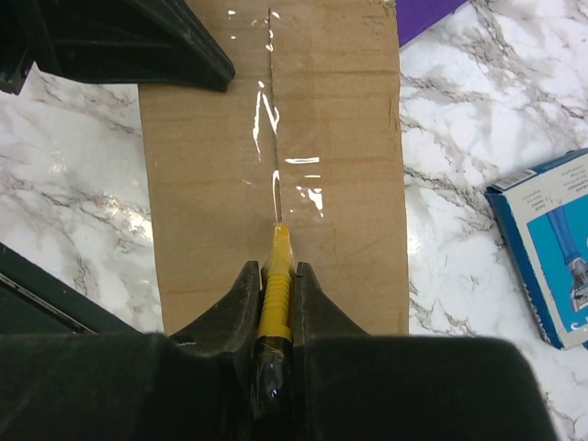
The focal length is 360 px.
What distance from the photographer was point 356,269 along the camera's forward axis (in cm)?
21.1

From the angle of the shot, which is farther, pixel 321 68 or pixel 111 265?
pixel 111 265

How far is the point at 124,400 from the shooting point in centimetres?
3.3

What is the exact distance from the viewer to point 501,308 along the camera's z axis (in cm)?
41.0

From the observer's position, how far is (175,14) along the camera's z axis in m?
0.156

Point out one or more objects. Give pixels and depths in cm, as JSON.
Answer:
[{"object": "yellow cutter", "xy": [277, 249], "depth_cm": 15.7}]

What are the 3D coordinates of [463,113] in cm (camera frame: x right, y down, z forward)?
(18.1, -11.8, 38.8)

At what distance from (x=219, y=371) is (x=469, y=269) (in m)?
0.406

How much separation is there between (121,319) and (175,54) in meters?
0.308

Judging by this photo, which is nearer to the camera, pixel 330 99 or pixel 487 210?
pixel 330 99

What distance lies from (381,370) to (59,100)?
0.430 meters

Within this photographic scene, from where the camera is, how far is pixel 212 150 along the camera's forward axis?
0.197 metres

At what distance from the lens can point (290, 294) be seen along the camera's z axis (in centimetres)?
12.0

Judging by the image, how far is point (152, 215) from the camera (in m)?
0.198

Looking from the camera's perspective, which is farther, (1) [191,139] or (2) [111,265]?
(2) [111,265]

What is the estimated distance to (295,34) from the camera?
7.75 inches

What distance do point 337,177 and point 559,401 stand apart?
437 mm

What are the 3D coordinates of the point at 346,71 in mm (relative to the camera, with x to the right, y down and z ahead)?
(28, -85, 202)
